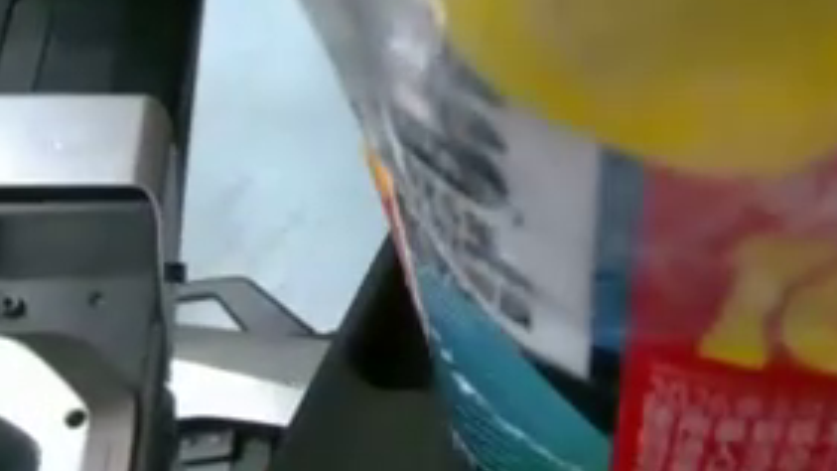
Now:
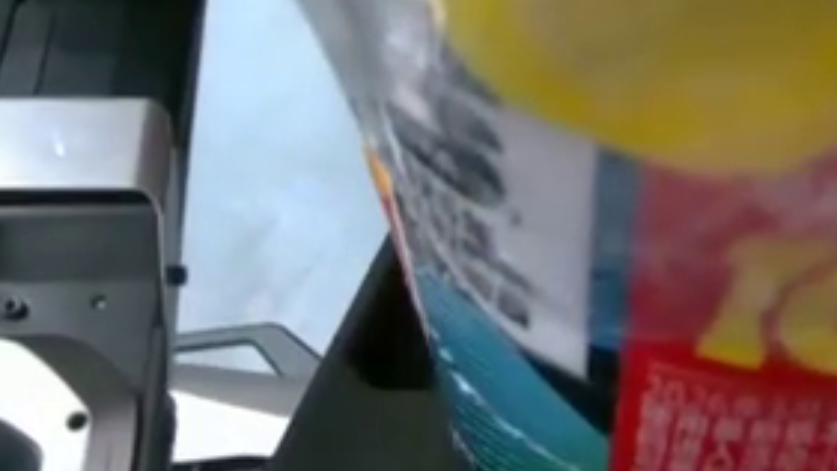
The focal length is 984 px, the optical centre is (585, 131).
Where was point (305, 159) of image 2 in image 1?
[283, 118]
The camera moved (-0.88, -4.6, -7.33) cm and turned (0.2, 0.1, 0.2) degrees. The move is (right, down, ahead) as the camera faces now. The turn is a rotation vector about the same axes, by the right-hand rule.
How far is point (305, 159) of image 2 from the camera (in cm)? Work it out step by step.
Match in image 1: (283, 118)
Lens distortion: small
Without the rotation = (283, 118) rotated by (-0.2, -0.1, -0.2) degrees = (281, 122)
Parallax in y = 122 - 159 = -37 px
Pixels from centre = 122 - 131 = -9 px
Depth = (focal length × move down - pixels from centre × move ahead) / parallax = (984 × (-4.6) - (-9) × (-7.33)) / (-37) = (-4526.4 - 65.97) / (-37) = -4592.37 / (-37) = 124.1 cm
